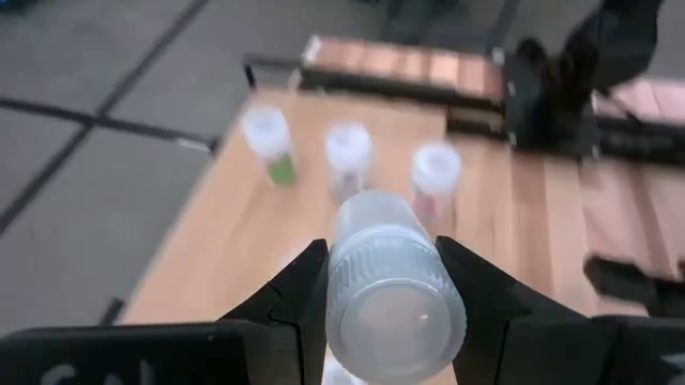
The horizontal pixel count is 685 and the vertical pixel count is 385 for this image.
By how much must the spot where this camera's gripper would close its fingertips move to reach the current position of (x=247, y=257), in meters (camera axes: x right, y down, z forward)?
(-0.080, 0.024, 0.138)

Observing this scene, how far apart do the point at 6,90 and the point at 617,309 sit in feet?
8.608

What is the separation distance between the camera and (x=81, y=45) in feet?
6.603

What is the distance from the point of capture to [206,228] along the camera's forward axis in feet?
0.856

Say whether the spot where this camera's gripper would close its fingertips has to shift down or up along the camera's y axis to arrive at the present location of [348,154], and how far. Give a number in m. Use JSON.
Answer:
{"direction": "up", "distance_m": 0.048}

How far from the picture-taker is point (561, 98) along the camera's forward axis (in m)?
0.439

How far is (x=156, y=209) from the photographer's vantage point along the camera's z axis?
1366 mm

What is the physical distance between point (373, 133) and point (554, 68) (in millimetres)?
272

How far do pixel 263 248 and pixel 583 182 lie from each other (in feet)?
1.397

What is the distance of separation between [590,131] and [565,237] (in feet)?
0.530

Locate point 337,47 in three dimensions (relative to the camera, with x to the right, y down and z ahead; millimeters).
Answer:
(-14, -260, 605)

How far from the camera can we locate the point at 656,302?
0.849ft

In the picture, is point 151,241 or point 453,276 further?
point 151,241

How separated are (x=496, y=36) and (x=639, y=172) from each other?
170.2 centimetres

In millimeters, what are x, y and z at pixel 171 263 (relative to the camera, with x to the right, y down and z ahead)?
(-124, 48, 246)

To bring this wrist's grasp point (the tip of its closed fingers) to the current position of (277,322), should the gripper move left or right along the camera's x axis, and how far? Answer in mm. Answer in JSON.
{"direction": "left", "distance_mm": 22}

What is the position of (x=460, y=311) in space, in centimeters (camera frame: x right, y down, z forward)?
(2.5, 2.5, 7.6)

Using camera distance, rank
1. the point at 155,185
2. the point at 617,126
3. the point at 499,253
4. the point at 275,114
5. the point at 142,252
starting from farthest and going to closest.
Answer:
the point at 155,185 > the point at 142,252 > the point at 617,126 > the point at 499,253 > the point at 275,114

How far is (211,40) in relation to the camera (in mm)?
1972

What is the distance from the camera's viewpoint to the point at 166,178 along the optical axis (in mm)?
1449

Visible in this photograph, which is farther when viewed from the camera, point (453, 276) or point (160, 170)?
point (160, 170)

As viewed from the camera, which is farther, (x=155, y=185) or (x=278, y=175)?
(x=155, y=185)

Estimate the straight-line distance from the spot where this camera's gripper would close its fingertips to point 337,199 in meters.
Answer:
0.165

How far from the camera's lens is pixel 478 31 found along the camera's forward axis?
190.7 cm

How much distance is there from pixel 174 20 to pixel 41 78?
31.00 inches

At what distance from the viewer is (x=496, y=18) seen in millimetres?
1972

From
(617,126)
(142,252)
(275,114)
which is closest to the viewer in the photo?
(275,114)
